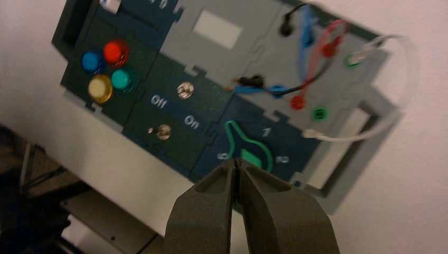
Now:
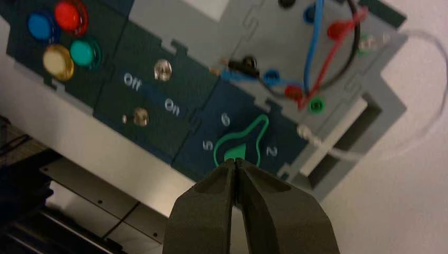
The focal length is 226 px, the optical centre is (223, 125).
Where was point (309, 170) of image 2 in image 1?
[321, 183]
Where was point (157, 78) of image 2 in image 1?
[180, 97]
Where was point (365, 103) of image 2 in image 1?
[366, 114]
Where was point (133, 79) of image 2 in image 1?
[160, 99]
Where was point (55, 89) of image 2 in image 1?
[93, 110]
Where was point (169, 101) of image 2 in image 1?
[190, 118]
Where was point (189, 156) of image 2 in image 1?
[206, 168]
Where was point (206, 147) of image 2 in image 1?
[220, 157]
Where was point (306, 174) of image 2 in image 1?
[318, 187]
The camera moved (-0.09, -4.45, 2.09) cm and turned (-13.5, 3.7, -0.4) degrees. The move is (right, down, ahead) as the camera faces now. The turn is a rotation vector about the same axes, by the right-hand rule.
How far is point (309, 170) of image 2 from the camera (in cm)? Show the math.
Match in image 1: (321, 183)
Lens distortion: small
Without the rotation = (321, 183) rotated by (13.5, -3.7, 0.4) degrees = (301, 128)
Parallax in y = 128 - 170 = -42 px
Pixels from centre = 128 - 125 = 3 px
Depth = (focal length * move down - pixels from centre * move ahead) / parallax = (226 * (-4.45) - 3 * 2.09) / (-42) = (-1005.7 - 6.27) / (-42) = -1011.97 / (-42) = 24.1 cm
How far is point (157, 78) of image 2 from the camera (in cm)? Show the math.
Match in image 1: (180, 97)
Lens distortion: small
Without the rotation = (180, 97) rotated by (13.5, -3.7, 0.4) degrees = (162, 39)
Parallax in y = 39 - 78 = -39 px
Pixels from centre = 39 - 125 = -86 px
Depth = (focal length * move down - pixels from centre * move ahead) / parallax = (226 * (-4.45) - (-86) * 2.09) / (-39) = (-1005.7 - (-179.74)) / (-39) = -825.96 / (-39) = 21.2 cm
